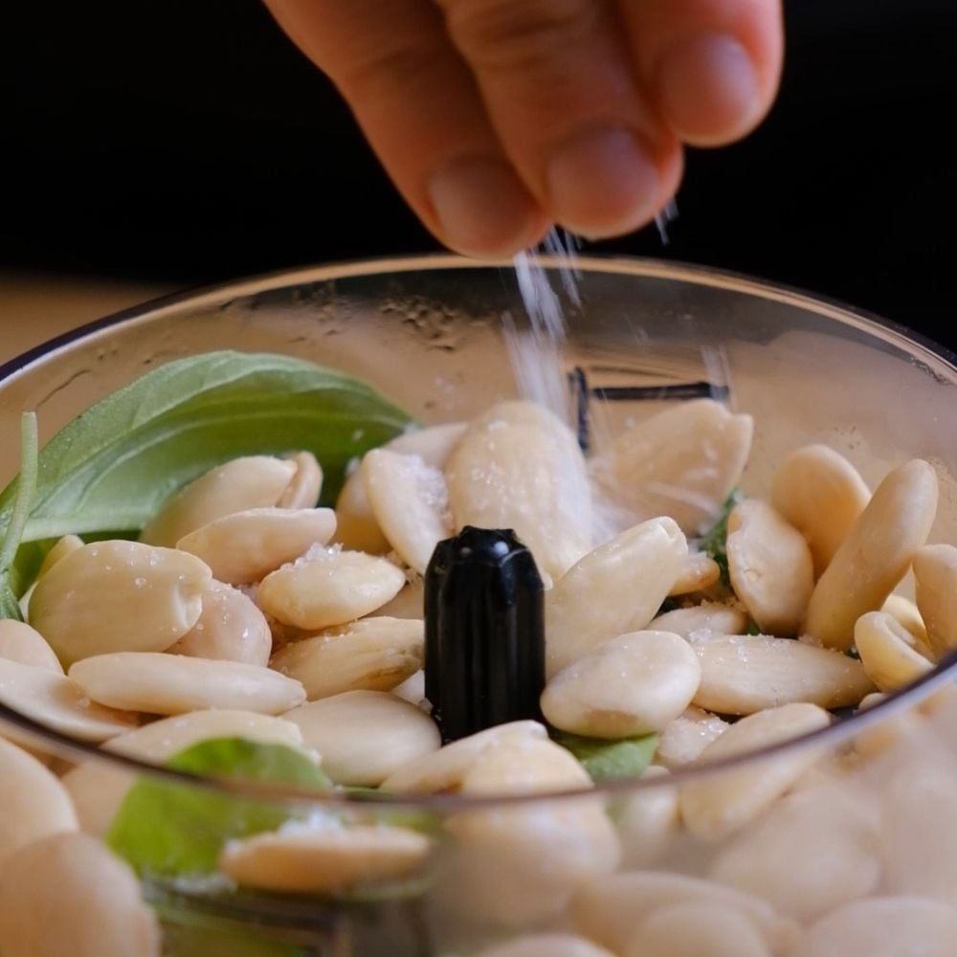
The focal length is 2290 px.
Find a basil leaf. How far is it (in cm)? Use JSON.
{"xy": [204, 812], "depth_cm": 19.1}
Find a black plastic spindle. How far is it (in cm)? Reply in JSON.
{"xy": [482, 633], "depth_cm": 23.1}
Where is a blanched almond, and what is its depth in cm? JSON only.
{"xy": [184, 684], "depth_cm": 22.6}
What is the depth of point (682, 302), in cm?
29.7
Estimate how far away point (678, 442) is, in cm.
28.5
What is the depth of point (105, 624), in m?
0.24
